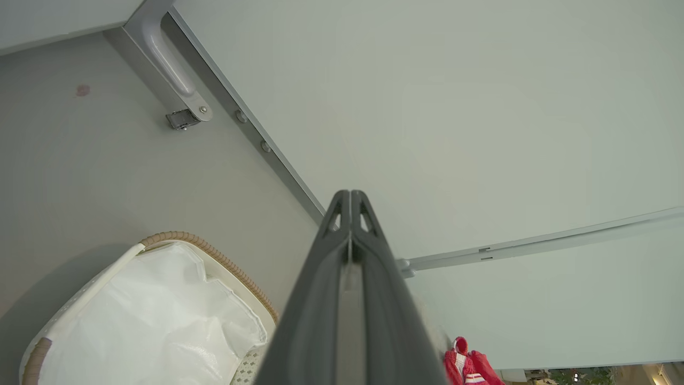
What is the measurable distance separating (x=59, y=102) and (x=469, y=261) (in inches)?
41.12

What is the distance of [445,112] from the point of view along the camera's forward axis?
0.562 metres

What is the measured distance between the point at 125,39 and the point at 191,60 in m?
0.147

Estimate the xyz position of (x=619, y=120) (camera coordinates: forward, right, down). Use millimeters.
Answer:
(496, 555, -126)

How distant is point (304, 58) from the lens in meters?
0.546

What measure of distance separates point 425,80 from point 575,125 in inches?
12.86

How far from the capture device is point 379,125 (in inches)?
24.00

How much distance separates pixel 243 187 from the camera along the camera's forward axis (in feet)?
2.157

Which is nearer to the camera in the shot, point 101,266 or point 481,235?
point 101,266

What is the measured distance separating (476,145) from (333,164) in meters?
0.349

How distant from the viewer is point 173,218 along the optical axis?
0.488 meters

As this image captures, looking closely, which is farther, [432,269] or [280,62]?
[432,269]

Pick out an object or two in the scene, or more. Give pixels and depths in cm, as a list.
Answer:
- clothing (470,362): 55.6 cm

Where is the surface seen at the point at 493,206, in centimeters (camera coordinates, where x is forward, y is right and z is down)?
(69.1, 40.3, 6.3)

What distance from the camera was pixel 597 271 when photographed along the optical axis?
0.759 m

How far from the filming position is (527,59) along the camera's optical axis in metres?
0.470

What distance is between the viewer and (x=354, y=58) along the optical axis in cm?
53.0

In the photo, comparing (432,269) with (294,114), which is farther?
(432,269)
